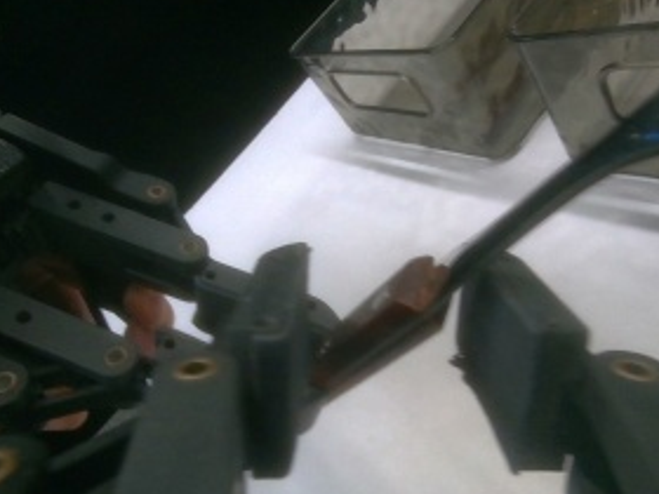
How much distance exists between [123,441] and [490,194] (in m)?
0.230

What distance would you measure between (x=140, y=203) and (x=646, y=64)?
0.165 metres

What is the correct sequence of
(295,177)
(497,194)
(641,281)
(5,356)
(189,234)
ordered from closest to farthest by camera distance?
(5,356)
(189,234)
(641,281)
(497,194)
(295,177)

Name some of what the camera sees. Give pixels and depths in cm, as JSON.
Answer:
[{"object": "fork", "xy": [394, 309], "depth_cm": 8.7}]

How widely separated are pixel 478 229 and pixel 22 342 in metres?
0.201

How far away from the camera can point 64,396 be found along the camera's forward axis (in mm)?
110

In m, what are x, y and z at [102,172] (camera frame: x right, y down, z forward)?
(-0.064, -0.021, 0.145)

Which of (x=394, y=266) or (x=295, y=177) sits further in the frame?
(x=295, y=177)

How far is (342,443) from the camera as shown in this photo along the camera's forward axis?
22.4 centimetres

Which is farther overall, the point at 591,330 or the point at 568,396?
the point at 591,330

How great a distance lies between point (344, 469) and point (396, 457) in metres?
0.025

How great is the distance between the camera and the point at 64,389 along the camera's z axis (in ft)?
0.370

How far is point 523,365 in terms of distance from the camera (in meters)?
0.068

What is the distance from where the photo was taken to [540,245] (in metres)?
0.225

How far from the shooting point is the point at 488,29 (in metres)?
0.233

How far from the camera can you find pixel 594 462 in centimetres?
6.0

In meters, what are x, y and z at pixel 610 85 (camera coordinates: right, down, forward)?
(0.102, -0.058, 0.182)

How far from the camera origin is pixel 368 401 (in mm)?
230
